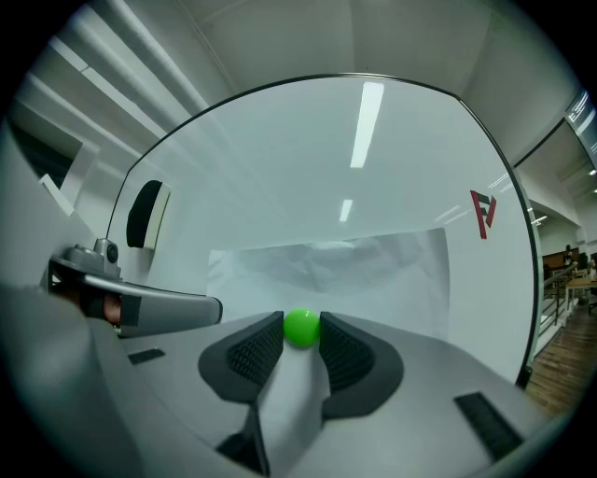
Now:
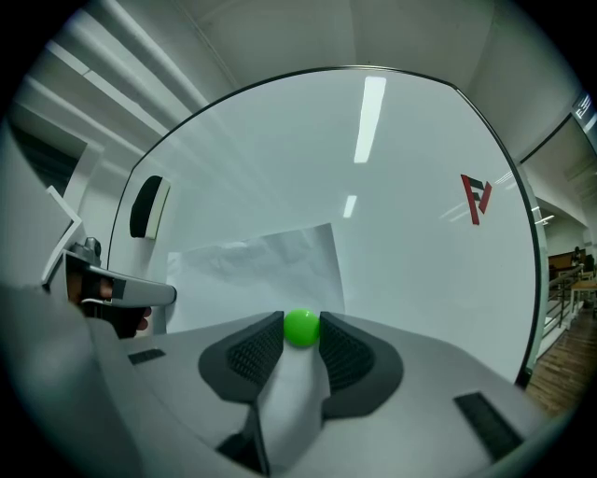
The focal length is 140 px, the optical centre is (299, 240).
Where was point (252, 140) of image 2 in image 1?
[251, 145]
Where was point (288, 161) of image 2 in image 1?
[287, 167]
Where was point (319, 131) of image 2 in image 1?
[317, 137]
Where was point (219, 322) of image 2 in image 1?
hidden
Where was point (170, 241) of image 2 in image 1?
[169, 249]
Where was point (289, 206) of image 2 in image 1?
[289, 212]
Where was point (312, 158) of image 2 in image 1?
[311, 164]
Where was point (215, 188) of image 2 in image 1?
[213, 192]
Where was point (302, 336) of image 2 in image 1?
on the gripper
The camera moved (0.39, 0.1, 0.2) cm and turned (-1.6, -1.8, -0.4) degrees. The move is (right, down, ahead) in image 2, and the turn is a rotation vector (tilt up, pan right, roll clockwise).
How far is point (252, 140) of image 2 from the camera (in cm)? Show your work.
In image 1: (251, 145)
Lens distortion: too large to triangulate
Depth ~ 16.5 cm
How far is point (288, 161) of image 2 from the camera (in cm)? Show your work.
In image 1: (287, 167)
Lens distortion: small
Without the rotation = (287, 167) rotated by (1.6, 1.8, 0.4) degrees = (292, 162)
Parallax in x = 292 - 288 = 4 px, too small to triangulate
Depth ~ 14.2 cm
